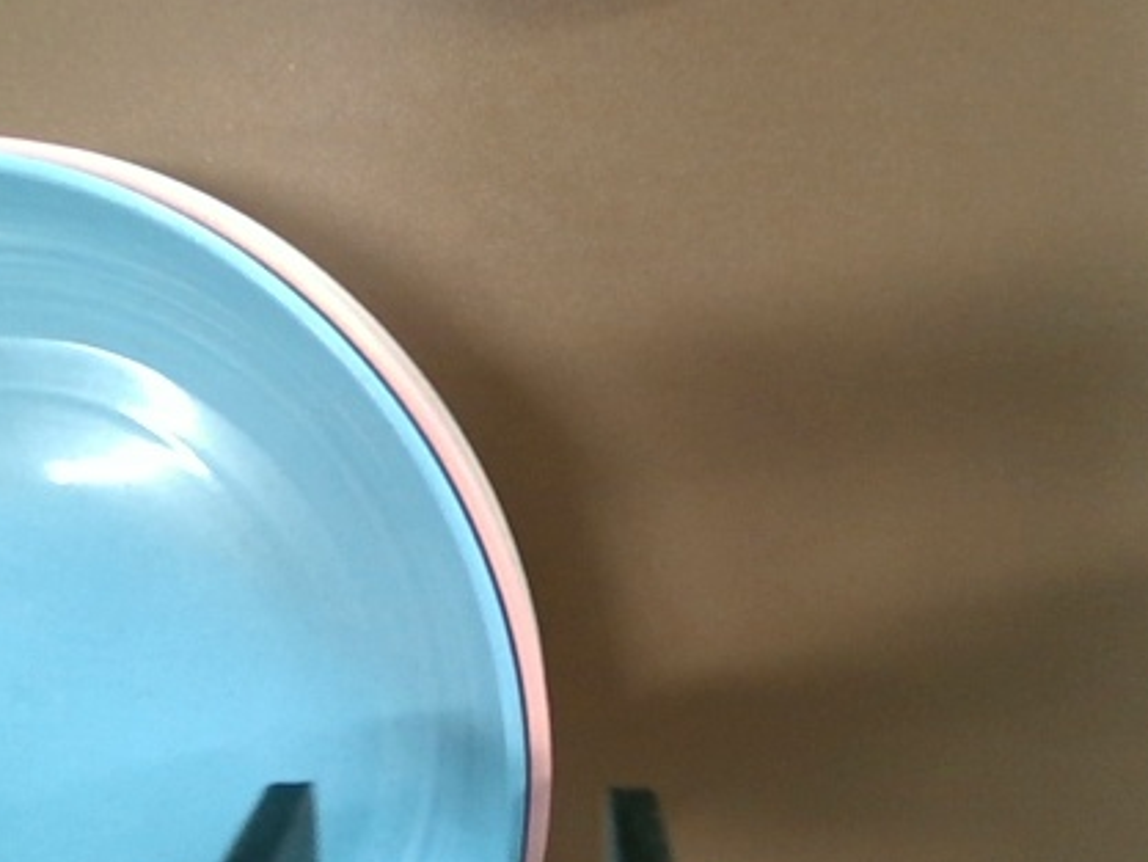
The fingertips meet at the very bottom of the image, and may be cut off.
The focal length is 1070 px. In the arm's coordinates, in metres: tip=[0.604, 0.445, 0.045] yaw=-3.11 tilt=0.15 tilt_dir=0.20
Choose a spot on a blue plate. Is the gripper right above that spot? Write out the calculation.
Blue plate: at (53, 541)
Spot straight below the gripper: (486, 799)
Error right in the picture ≈ -0.088 m
Error up in the picture ≈ 0.039 m
Picture right, in the arm's axes = (cos(yaw), sin(yaw)) = (cos(-3.11), sin(-3.11)) = (-1.000, -0.032)
Picture up, in the arm's axes = (-sin(yaw), cos(yaw)) = (0.032, -1.000)
Move = error right × picture right + error up × picture up = -0.088 × (-1.000, -0.032) + 0.039 × (0.032, -1.000) = (0.089, -0.036) m
Target = tip + move = (0.604, 0.445) + (0.089, -0.036) = (0.693, 0.409) m
Length of the move = √(0.089² + (-0.036)²) = 0.096 m
Lined up (within 0.02 m)? 0.096 ≥ 0.02, so no
